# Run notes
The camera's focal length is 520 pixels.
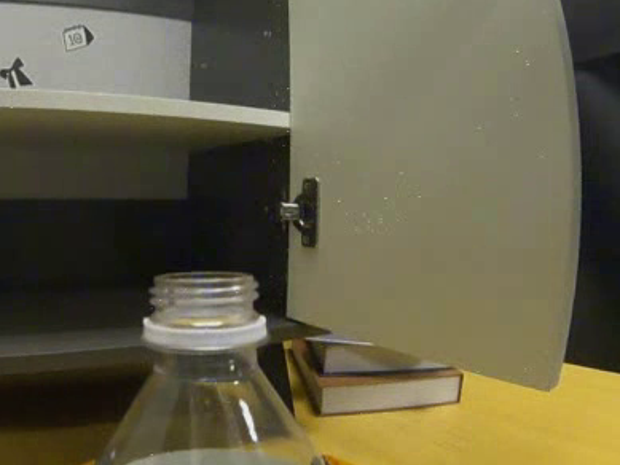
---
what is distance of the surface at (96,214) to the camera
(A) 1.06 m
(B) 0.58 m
B
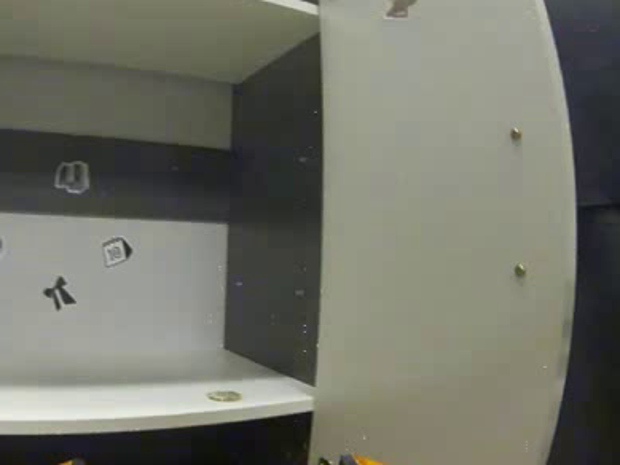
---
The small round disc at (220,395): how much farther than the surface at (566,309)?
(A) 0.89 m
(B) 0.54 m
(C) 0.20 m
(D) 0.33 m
C
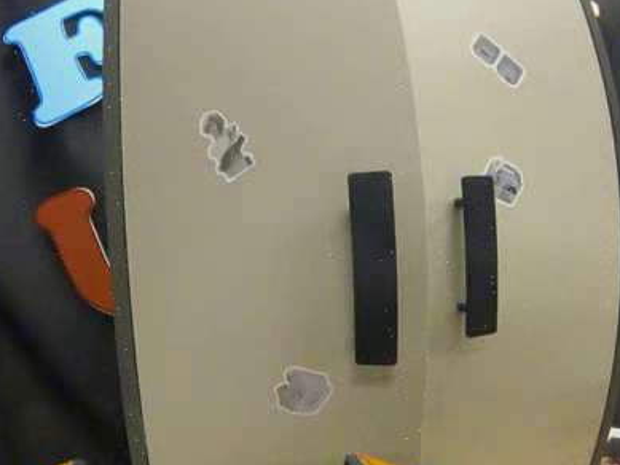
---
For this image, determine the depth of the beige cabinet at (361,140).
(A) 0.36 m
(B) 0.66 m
A
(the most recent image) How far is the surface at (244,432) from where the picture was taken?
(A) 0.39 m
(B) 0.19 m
A
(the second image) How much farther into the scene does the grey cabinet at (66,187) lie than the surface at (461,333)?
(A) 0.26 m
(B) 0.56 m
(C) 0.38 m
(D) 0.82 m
A
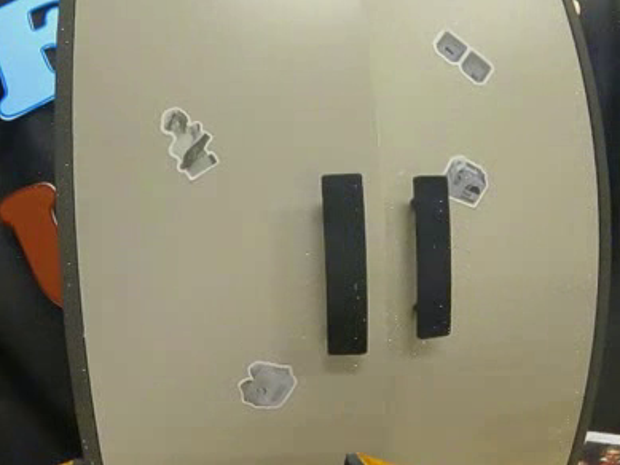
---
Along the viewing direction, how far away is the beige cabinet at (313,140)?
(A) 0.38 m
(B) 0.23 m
A
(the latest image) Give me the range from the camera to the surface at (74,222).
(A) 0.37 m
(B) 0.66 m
A
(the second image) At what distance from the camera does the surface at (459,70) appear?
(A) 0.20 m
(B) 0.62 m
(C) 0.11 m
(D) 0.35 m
D
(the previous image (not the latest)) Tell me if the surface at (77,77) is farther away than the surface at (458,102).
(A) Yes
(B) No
A
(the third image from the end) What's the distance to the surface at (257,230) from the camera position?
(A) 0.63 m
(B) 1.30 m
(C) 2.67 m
A
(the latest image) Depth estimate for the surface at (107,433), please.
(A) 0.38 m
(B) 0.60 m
A
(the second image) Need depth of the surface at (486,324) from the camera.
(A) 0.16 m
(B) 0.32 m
B
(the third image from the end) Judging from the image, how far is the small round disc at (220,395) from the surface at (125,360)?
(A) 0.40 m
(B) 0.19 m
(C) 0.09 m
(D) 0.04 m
B
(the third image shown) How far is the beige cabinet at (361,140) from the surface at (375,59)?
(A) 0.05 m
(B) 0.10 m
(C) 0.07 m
C
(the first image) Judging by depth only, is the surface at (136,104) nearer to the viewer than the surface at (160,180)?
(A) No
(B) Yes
B
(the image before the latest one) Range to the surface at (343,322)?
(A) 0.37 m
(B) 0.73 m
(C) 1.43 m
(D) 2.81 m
A
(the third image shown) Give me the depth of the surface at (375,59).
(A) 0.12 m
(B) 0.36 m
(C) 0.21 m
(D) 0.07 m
B
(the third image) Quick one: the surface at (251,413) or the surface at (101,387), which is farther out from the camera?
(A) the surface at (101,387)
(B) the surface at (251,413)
A
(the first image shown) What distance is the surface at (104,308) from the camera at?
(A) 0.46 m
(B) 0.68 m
A
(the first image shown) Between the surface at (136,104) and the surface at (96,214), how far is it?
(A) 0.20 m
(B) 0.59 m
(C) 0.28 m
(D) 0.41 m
C
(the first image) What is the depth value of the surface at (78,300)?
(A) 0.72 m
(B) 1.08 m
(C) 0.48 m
C
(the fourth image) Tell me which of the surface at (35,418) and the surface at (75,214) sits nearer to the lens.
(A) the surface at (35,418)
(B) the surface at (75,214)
B
